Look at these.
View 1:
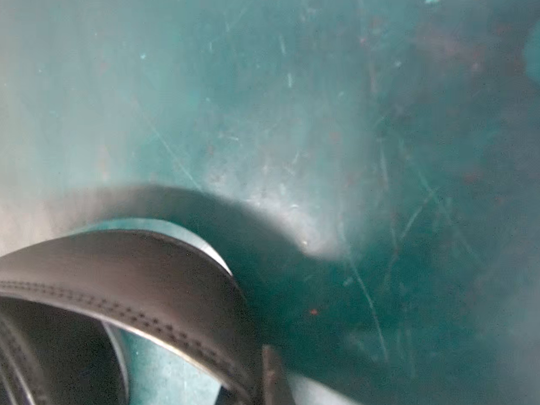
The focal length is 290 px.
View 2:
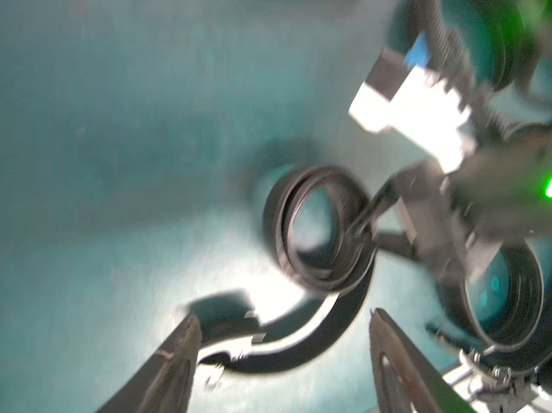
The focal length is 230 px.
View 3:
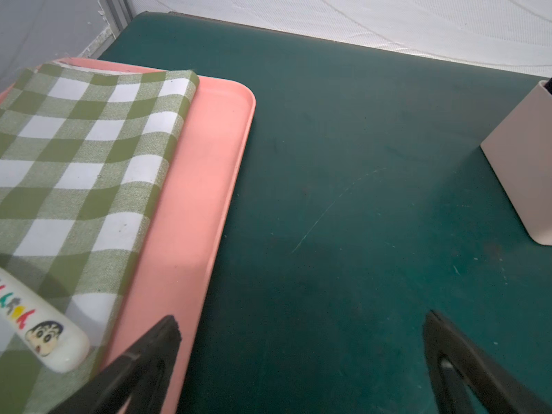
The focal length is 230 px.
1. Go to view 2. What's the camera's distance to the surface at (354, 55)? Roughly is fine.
26 centimetres
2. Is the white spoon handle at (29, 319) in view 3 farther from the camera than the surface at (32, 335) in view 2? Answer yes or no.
no
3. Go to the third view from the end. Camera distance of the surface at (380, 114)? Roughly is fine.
8 centimetres
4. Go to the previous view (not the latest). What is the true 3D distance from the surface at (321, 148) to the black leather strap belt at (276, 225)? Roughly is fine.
11 centimetres
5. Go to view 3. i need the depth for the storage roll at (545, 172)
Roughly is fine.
16 centimetres
